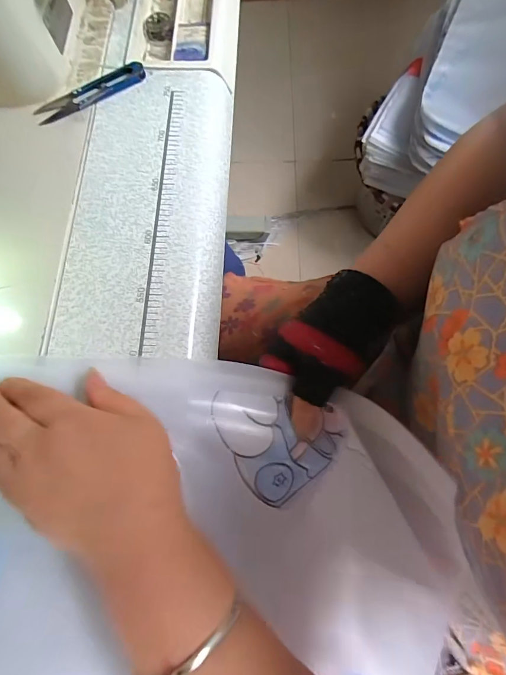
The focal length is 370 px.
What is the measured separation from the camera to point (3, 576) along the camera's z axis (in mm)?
223

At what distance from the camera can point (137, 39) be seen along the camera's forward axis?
0.360 m

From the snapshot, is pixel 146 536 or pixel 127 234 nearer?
pixel 146 536

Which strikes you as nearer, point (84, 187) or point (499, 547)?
point (499, 547)

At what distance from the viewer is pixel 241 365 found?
0.899ft

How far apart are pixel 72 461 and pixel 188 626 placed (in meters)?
0.098

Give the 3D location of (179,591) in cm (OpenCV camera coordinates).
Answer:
(-3.5, 12.0, 17.8)

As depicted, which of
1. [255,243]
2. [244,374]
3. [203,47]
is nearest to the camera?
[244,374]

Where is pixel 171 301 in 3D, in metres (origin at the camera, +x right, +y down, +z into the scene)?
(-0.062, -0.027, 0.279)

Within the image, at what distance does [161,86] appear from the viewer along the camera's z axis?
13.16 inches

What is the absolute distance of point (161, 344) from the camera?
0.885 ft

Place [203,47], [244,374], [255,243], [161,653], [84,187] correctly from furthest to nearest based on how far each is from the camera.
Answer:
[255,243] > [203,47] > [84,187] > [244,374] > [161,653]

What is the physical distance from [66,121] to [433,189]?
0.327 meters

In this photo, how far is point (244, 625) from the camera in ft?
0.613

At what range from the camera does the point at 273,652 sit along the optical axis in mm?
188

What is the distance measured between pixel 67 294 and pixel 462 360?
0.273 metres

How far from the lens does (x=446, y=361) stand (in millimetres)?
223

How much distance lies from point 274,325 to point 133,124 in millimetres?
242

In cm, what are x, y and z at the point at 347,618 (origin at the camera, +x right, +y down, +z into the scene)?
(7.1, 21.3, 28.8)

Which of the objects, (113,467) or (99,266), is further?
(99,266)

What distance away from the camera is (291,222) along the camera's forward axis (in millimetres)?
1126

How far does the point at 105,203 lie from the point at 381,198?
0.780 metres

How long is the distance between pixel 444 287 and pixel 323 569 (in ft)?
0.747
